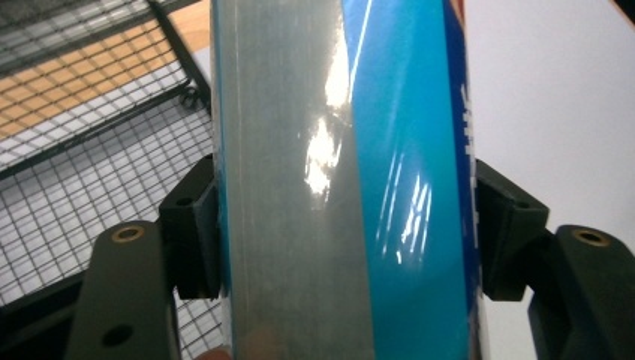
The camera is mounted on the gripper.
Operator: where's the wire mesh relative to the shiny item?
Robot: The wire mesh is to the left of the shiny item.
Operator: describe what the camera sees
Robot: A shiny grey and blue package is between two black gripper fingers, with a black wire mesh on the left and a plain white surface on the right.
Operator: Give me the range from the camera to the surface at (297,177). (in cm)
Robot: Around 6.5cm.
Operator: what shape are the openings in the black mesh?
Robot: small squares or rectangles
